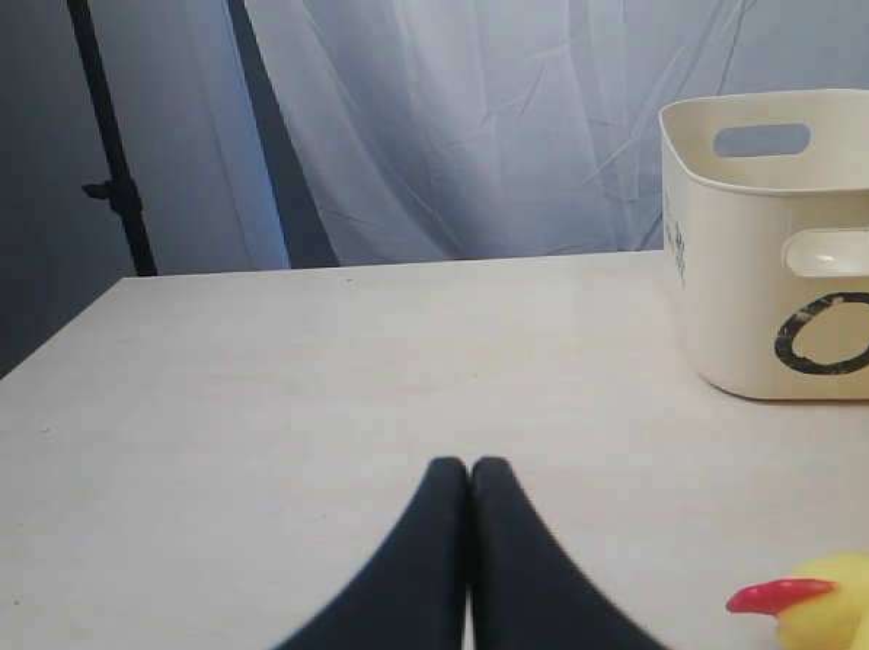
Measured from the fingertips in the gripper frame, the rubber chicken seen at (x=855, y=607) lies 14 cm to the right, 12 cm down and 11 cm forward.
